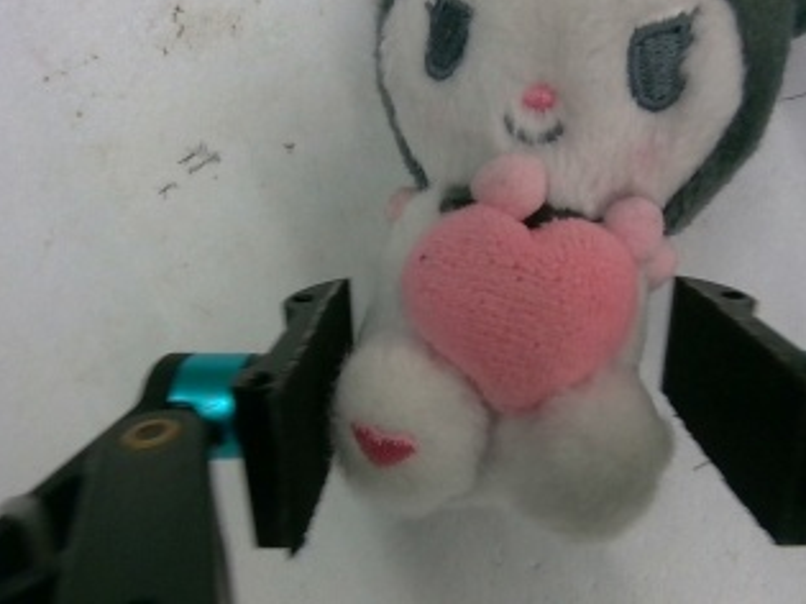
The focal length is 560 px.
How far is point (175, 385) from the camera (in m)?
0.07
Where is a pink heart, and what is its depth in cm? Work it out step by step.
Position in the image: (518, 293)
Opposite edges: (447, 215), (599, 367)
Apparent size = sqrt((599 - 447)**2 + (367 - 215)**2) = 215 px
True size ~ 2.6 cm
Depth = focal length * true size / apparent size = 560 * 2.6 / 215 = 6.8 cm
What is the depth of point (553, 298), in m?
0.07
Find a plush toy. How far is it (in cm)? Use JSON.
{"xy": [579, 101], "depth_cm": 7.2}
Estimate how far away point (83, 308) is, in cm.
12.4
